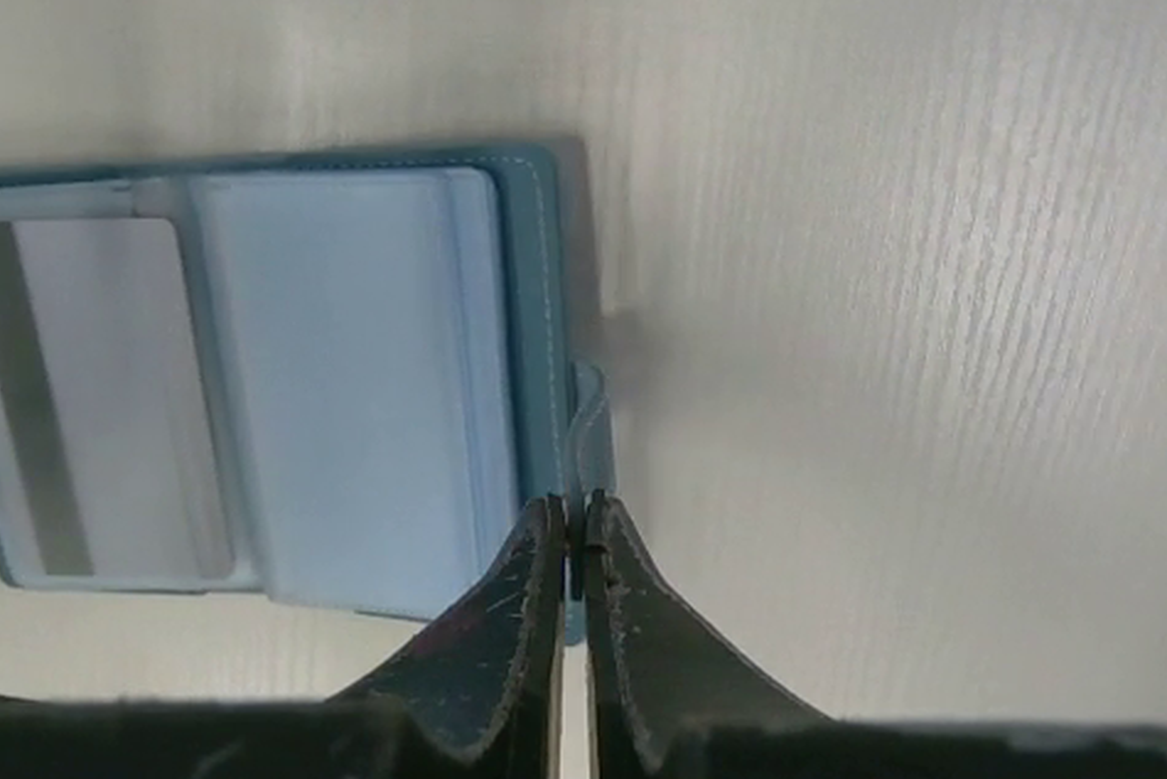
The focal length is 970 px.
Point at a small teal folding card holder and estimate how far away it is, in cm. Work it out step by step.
Pixel: (291, 377)
Edges: (233, 159), (259, 589)
Span in pixels = √((259 - 233)² + (589 - 159)²) = 431 px
Actual span ≈ 9.7 cm
Depth = focal length · actual span / span in pixels = 970 · 9.7 / 431 = 21.8 cm
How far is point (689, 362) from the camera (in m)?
0.20
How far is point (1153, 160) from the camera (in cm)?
17.6
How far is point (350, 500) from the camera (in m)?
0.21
